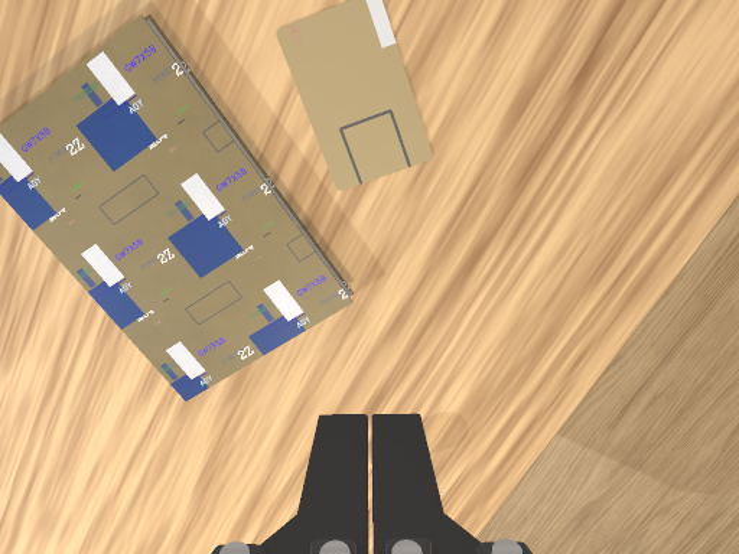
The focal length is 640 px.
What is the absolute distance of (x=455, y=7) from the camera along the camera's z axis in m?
0.307

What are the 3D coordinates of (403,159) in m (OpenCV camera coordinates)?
(0.018, -0.062, 0.335)

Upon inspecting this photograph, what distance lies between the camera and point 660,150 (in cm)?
33.0

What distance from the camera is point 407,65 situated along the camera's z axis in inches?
12.52

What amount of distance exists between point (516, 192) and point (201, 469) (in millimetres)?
266

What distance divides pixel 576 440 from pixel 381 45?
1.032m

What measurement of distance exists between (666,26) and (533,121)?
7.4 cm

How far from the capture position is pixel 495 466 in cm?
41.1

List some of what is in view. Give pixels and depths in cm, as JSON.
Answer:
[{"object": "book", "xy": [165, 212], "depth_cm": 33.8}, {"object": "card", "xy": [355, 91], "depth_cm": 32.3}]

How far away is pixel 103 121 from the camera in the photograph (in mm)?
321

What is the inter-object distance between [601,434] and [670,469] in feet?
0.518

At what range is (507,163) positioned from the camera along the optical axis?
13.20 inches

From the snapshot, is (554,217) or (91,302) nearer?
(554,217)

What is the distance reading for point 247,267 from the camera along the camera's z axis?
1.145ft

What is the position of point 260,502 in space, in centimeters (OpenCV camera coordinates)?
(-7.3, 15.1, 42.8)

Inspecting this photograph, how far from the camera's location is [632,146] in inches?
12.99

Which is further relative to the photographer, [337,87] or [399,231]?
[399,231]

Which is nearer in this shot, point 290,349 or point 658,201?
point 658,201
